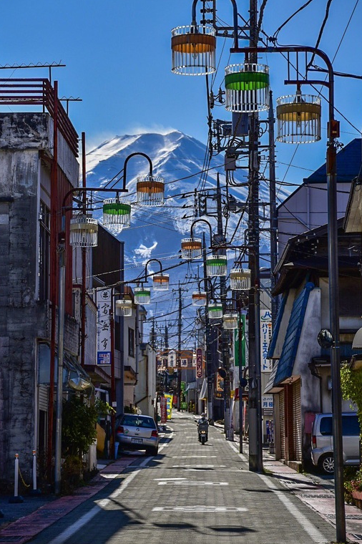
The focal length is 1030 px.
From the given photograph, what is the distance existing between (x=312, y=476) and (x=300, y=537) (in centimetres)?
1642

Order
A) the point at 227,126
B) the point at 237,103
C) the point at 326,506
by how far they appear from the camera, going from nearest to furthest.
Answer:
1. the point at 237,103
2. the point at 326,506
3. the point at 227,126

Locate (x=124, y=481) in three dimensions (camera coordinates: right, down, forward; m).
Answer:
(-1.59, 5.86, 28.74)

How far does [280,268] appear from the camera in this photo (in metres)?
37.3

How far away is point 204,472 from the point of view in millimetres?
32553

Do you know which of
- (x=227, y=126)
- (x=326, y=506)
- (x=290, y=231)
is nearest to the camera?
(x=326, y=506)

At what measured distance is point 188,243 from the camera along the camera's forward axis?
33.0m

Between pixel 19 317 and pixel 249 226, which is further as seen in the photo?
pixel 249 226

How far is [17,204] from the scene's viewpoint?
2478cm

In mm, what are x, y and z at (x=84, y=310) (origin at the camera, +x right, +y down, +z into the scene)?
(-3188, 1268, 33969)

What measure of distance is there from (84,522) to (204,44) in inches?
353

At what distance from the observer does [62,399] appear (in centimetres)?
2661

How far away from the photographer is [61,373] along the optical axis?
80.1 feet

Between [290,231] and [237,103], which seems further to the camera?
[290,231]

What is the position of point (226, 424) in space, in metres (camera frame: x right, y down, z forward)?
(3.11, 10.40, 70.30)

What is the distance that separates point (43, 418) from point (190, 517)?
366 inches

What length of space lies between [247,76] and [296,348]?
76.2 feet

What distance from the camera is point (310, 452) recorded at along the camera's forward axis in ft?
110

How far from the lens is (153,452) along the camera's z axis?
148ft

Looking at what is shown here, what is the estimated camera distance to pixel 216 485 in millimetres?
26659

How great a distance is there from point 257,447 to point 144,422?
12.5 m

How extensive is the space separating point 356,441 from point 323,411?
4792 mm

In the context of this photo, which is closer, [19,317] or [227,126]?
[19,317]
